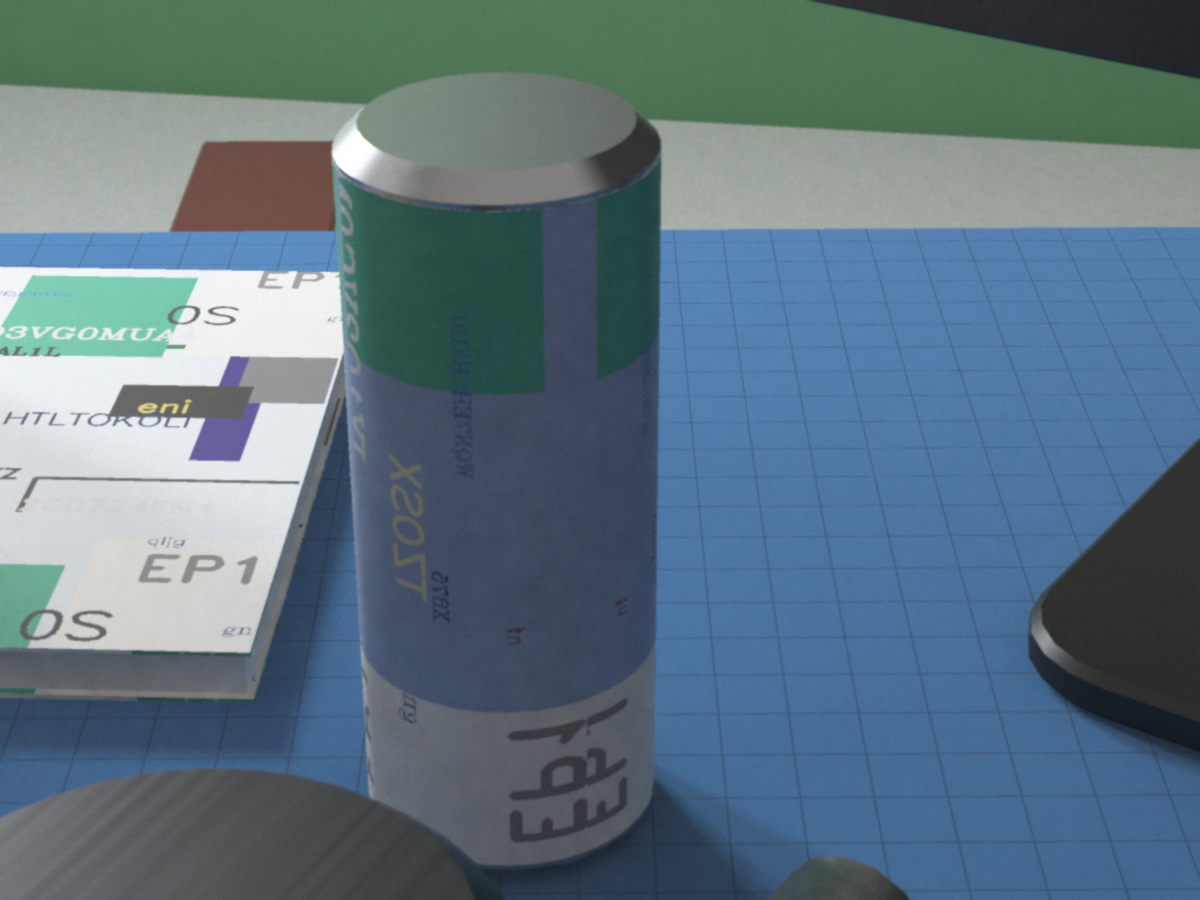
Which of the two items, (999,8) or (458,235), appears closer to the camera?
(458,235)

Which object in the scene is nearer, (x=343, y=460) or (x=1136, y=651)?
(x=1136, y=651)

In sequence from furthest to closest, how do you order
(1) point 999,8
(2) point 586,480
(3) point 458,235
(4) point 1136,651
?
(1) point 999,8, (4) point 1136,651, (2) point 586,480, (3) point 458,235

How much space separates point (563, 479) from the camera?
15.27 inches

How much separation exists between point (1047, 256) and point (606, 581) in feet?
1.001

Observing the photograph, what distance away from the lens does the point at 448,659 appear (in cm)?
40.3

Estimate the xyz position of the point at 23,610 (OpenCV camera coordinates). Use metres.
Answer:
(-0.116, 0.032, 0.484)

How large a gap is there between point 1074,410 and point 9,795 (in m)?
0.276

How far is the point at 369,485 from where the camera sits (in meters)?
0.399

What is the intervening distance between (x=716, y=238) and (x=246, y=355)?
0.157 metres

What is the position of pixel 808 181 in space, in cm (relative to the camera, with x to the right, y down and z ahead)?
(27.3, -35.2, 314.1)

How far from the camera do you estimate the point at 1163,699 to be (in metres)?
0.460

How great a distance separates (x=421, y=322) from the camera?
1.230 ft

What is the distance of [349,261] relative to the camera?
38.3 centimetres

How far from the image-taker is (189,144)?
326.4 centimetres

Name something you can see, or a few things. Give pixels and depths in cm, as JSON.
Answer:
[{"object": "can", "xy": [504, 456], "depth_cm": 38.3}]

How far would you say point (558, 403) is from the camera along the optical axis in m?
0.381

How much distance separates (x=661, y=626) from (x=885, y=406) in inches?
4.56
